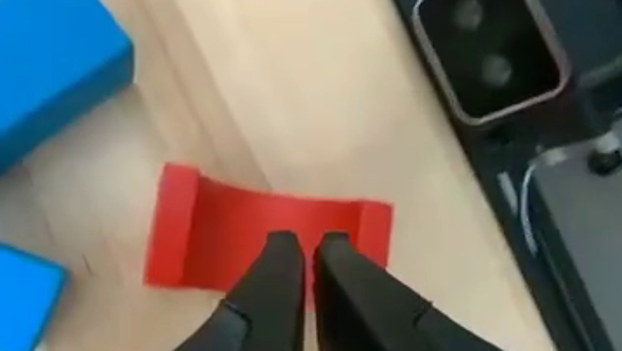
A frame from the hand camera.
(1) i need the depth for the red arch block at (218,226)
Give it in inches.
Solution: 6.0
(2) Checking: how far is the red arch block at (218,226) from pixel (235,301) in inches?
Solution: 3.1
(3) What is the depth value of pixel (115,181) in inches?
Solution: 6.2
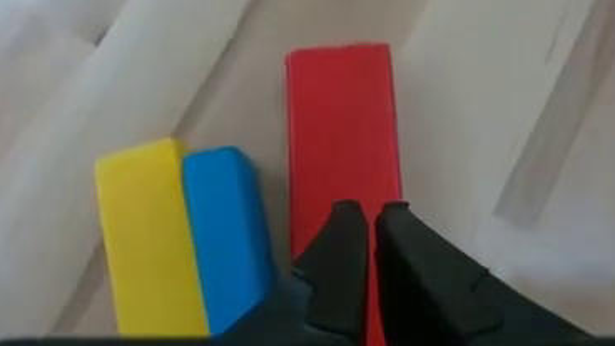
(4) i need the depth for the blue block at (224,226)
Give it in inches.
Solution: 5.3
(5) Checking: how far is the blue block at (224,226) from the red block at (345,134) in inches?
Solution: 1.5
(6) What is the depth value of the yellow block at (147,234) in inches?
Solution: 5.6
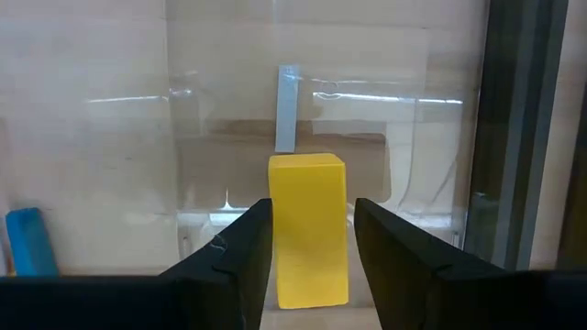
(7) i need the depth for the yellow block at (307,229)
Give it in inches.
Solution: 4.6
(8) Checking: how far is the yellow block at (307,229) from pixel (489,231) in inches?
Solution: 3.9
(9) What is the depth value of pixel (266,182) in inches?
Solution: 5.8
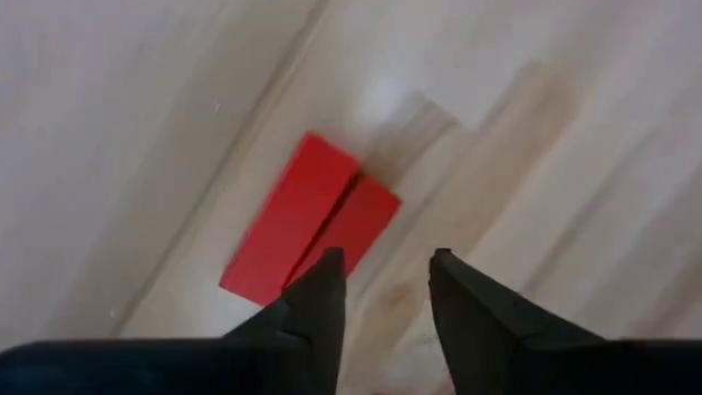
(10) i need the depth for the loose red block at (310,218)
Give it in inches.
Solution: 7.1
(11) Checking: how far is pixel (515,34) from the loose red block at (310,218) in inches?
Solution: 5.6
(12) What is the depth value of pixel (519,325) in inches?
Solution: 2.4
